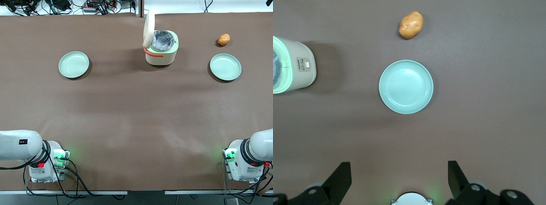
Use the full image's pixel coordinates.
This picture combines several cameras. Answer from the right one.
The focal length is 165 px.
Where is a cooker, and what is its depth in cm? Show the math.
Pixel: (294, 64)
Edges: (294, 41), (294, 89)
Size in the image = 89 − 41 = 48 px
Physical size ≈ 15.0 cm
Distance from the camera = focal length × physical size ÷ size in the image = 165 × 15.0 ÷ 48 = 51.6 cm
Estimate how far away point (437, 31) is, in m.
0.58
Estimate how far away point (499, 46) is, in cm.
59.0
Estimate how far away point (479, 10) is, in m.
0.56
